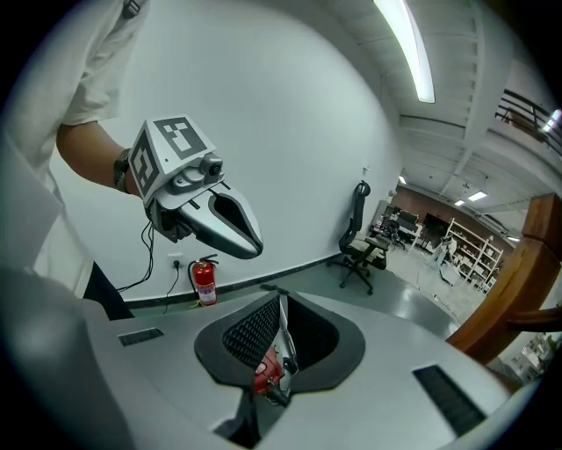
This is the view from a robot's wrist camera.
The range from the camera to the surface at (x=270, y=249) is 107cm.
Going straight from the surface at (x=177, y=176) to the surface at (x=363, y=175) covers 171cm.
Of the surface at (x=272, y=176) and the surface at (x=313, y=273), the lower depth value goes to the surface at (x=272, y=176).
